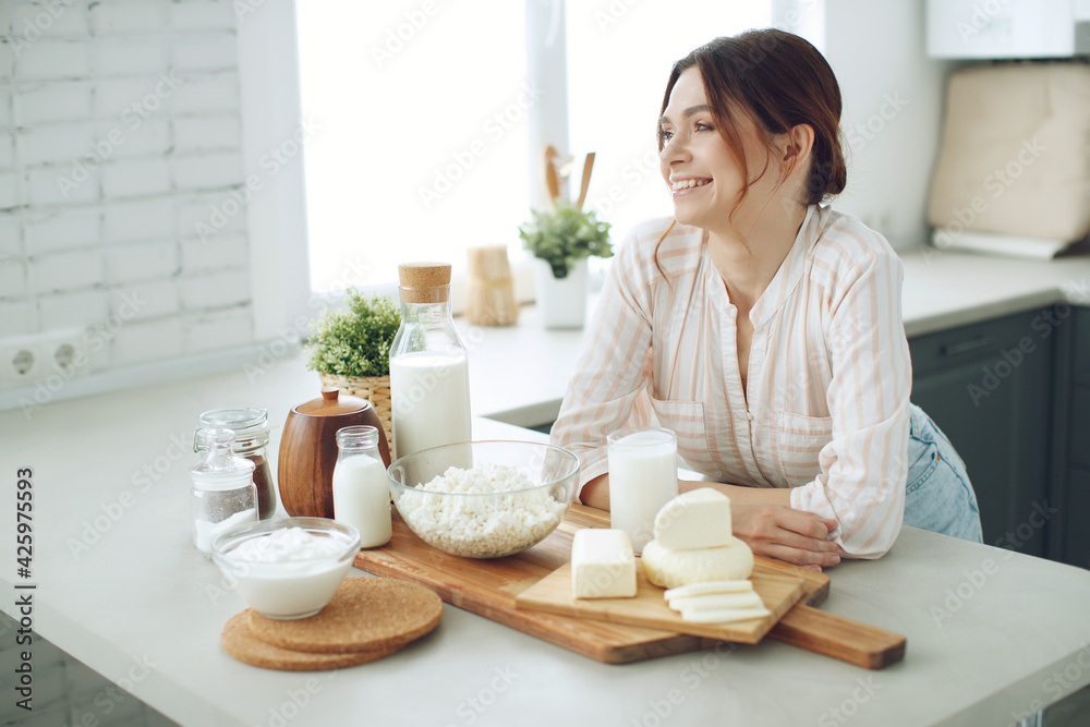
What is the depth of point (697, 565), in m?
1.064
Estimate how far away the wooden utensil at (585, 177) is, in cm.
268.6
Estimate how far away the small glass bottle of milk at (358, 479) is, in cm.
125.6
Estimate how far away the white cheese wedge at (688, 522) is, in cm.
106.3
